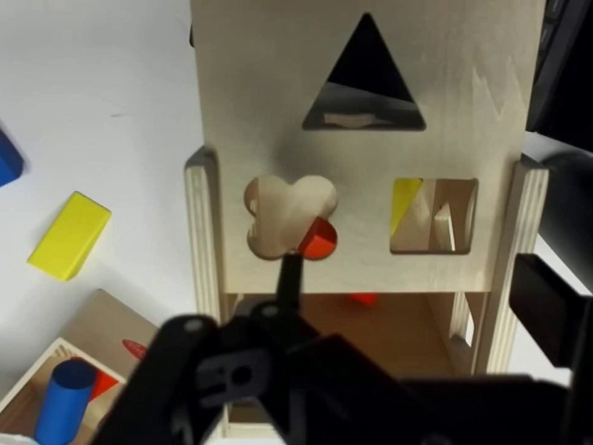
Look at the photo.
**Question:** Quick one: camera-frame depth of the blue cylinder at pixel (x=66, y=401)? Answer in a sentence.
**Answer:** The estimated depth of the blue cylinder at pixel (x=66, y=401) from the camera is 13.1 in.

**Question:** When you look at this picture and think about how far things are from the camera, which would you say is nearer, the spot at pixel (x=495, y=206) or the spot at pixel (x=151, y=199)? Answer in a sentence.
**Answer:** Comparing the spot at pixel (x=495, y=206) with the spot at pixel (x=151, y=199), the nearer to the camera is the spot at pixel (x=495, y=206).

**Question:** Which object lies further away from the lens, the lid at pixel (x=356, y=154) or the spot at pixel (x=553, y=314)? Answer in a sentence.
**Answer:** In this photo, of the lid at pixel (x=356, y=154) and the spot at pixel (x=553, y=314), the more distant one is the lid at pixel (x=356, y=154).

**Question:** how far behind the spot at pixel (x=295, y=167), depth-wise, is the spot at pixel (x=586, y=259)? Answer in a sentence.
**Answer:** The extra depth of the spot at pixel (x=586, y=259) over the spot at pixel (x=295, y=167) is 1.7 in.

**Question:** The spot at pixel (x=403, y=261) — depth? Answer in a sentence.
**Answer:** The range from the camera to the spot at pixel (x=403, y=261) is 7.8 in.

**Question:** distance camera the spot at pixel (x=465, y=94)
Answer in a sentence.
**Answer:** The picture puts the spot at pixel (x=465, y=94) at a depth of 6.7 in.

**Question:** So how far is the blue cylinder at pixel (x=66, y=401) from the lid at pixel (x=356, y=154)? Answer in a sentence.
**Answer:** Between the blue cylinder at pixel (x=66, y=401) and the lid at pixel (x=356, y=154), the distance is 11.3 in.

